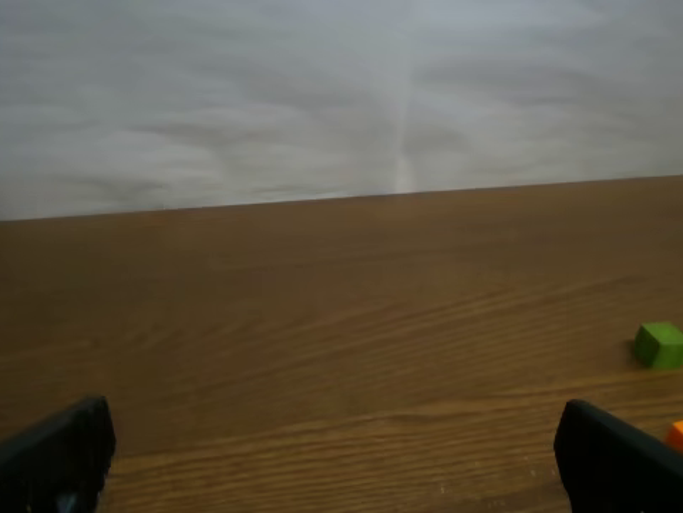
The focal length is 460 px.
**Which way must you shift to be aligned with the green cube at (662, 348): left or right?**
Right.

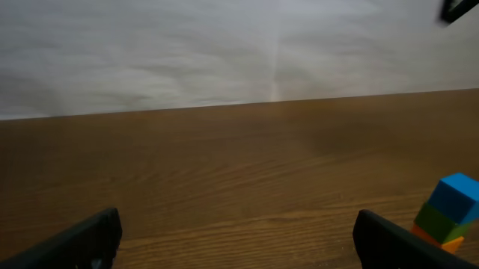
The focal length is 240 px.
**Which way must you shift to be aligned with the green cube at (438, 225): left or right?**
Right.

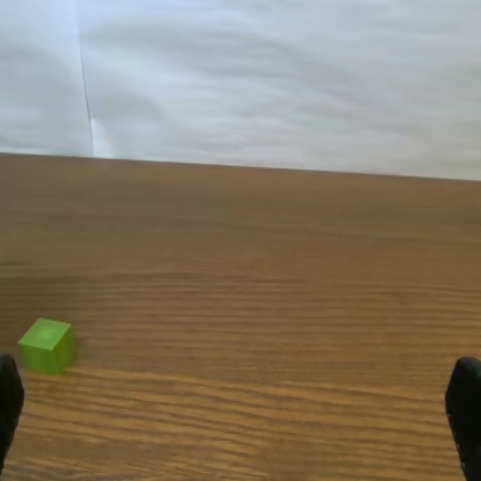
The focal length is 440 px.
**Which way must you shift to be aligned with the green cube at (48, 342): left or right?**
Left.

